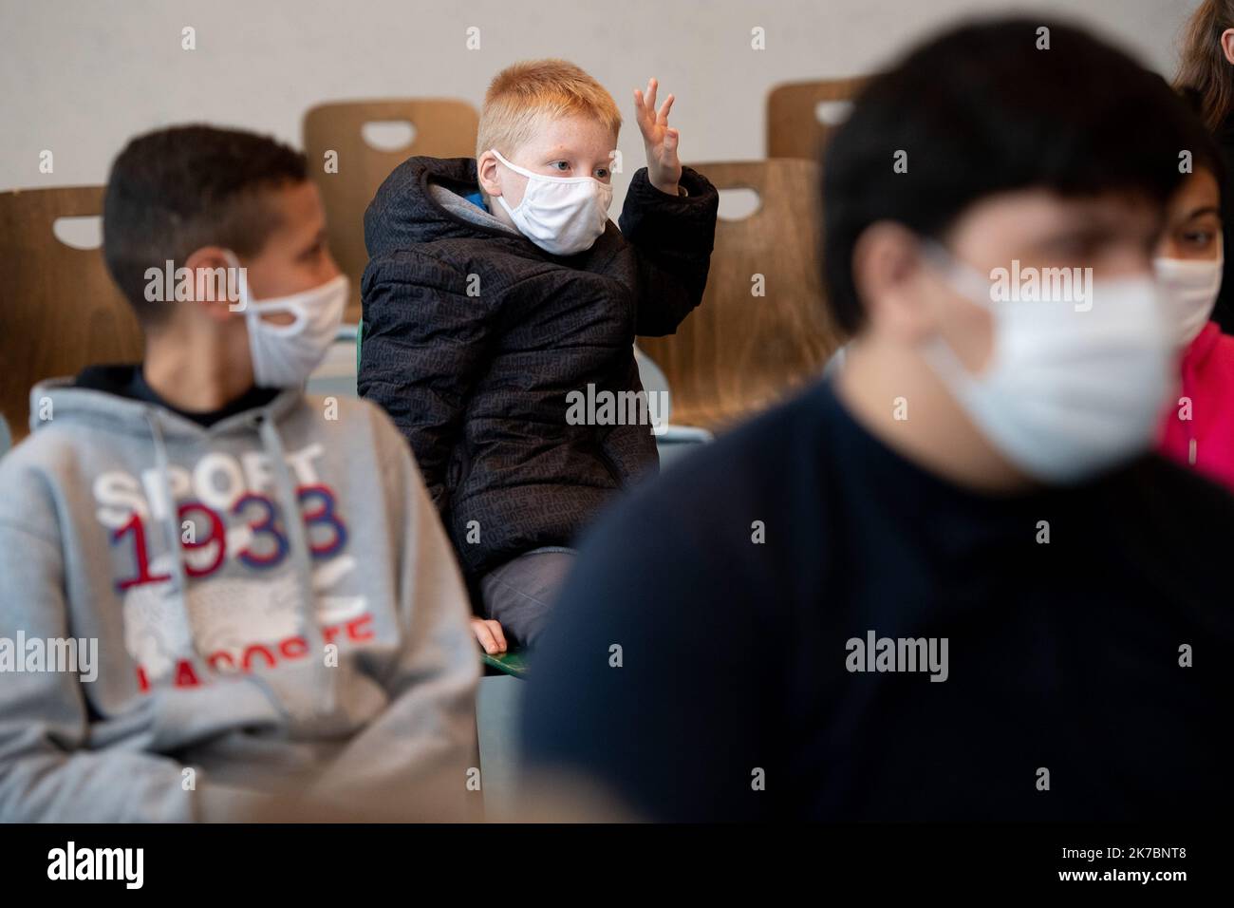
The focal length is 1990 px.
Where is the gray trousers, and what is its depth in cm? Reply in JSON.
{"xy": [525, 592], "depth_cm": 182.8}
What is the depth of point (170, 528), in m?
1.242
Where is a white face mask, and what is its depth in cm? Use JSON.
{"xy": [1064, 374], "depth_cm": 117.4}
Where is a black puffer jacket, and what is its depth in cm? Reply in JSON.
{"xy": [518, 349], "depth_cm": 196.1}
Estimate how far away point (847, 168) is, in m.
1.156
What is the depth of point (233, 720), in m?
1.254
